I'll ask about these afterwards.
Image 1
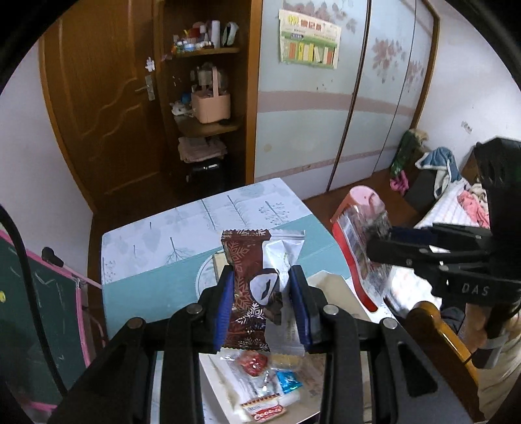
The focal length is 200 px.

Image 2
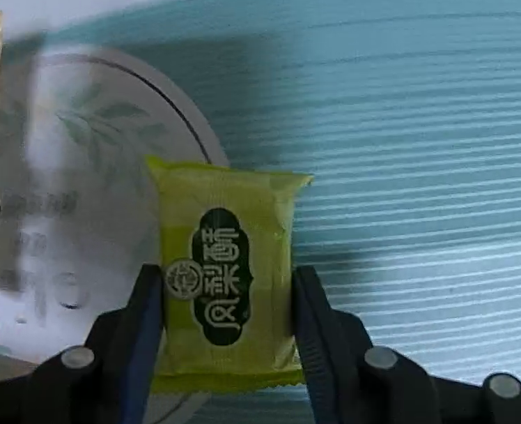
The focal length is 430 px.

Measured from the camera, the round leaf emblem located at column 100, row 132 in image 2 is 18.7 cm away.
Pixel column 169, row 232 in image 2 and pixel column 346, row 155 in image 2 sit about 8.4 cm from each other.
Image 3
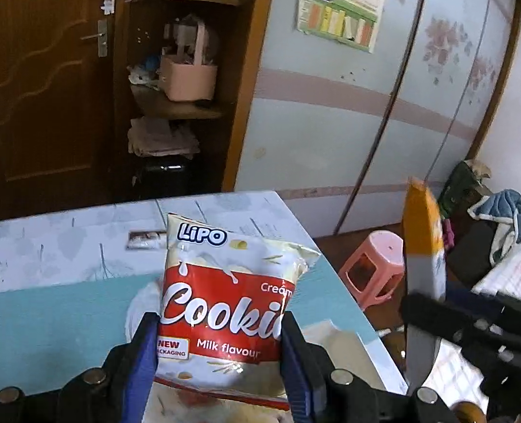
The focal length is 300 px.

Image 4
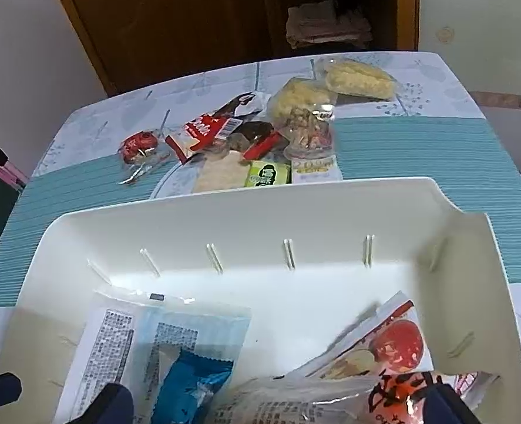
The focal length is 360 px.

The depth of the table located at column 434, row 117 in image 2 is 15.9 cm.
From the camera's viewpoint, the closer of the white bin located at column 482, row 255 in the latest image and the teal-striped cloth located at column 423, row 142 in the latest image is the white bin.
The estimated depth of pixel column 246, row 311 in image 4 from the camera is 26.4 cm.
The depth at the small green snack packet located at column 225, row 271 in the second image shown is 11.0 cm.
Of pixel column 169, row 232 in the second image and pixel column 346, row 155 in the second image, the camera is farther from pixel column 346, row 155 in the second image.
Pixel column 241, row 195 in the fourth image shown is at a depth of 23.4 cm.
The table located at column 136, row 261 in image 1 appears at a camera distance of 46.6 cm.
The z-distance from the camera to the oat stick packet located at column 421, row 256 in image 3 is 14.0 cm.
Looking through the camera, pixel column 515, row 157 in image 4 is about 108.4 cm away.
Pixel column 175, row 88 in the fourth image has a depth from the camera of 55.5 cm.
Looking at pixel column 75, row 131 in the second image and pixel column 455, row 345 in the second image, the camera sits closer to pixel column 455, row 345 in the second image.
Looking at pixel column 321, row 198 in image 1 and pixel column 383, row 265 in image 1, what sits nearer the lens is pixel column 383, row 265 in image 1.
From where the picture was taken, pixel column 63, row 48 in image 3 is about 100.6 cm away.
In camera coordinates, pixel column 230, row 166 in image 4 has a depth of 36.2 cm.
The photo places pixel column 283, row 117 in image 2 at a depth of 17.1 cm.
